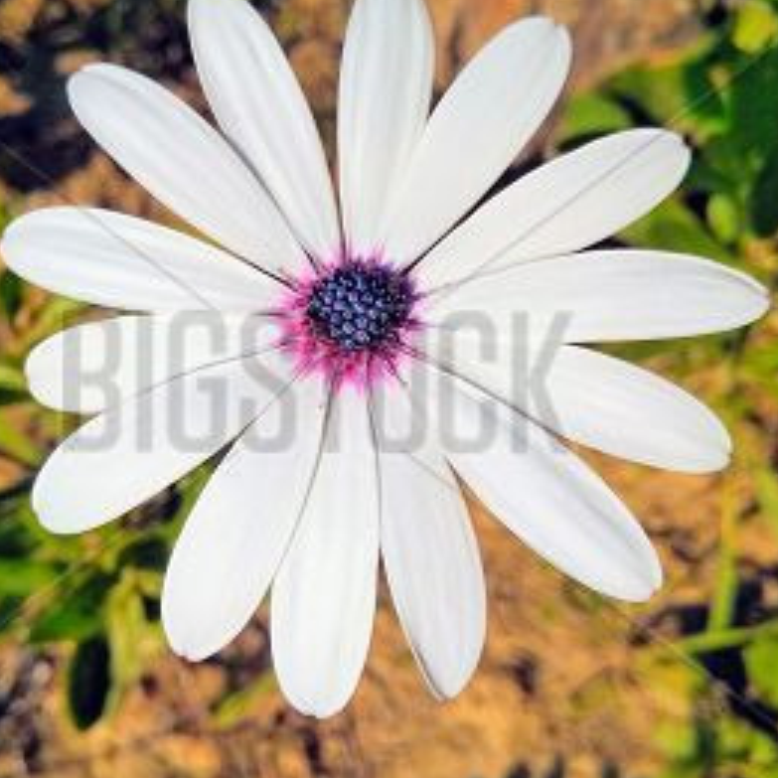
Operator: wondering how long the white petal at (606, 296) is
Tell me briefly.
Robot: The real-world length of the white petal at (606, 296) comes to approximately 27 millimetres.
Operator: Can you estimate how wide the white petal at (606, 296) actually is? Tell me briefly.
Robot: In reality, the white petal at (606, 296) is 7 millimetres wide.
